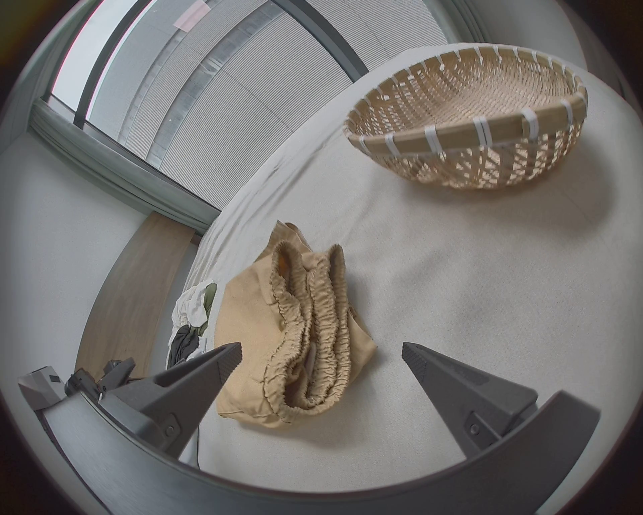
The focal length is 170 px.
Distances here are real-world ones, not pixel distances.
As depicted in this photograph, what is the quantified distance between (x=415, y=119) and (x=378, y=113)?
2.47 inches

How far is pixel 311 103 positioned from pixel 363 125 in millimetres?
1048

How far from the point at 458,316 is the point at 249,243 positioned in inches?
16.59

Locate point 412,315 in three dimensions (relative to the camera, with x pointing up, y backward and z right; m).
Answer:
(-0.043, -0.118, 0.069)

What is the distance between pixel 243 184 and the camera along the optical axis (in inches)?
45.18

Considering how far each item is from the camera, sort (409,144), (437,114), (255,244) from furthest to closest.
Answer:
(255,244), (437,114), (409,144)

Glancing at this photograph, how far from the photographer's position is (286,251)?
0.16m

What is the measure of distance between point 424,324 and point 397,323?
21 mm

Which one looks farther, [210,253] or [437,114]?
[210,253]

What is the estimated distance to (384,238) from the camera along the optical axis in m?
0.16

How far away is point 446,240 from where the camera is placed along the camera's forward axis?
0.12 metres

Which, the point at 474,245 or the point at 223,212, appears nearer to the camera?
the point at 474,245

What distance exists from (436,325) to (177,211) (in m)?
1.52

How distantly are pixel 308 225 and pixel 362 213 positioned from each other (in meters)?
0.10

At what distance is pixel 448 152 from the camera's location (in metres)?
0.08

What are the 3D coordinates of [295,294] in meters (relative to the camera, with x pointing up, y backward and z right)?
(-0.030, -0.145, -0.022)

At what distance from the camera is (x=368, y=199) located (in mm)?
205

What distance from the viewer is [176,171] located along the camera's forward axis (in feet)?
3.13

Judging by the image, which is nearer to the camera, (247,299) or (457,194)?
(457,194)

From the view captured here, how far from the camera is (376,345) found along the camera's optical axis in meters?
0.12

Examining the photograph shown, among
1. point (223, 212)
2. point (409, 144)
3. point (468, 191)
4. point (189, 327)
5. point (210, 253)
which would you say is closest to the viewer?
point (409, 144)

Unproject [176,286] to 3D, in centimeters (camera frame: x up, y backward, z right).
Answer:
(-18.3, -92.8, -94.8)

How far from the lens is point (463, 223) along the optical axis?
0.372 ft
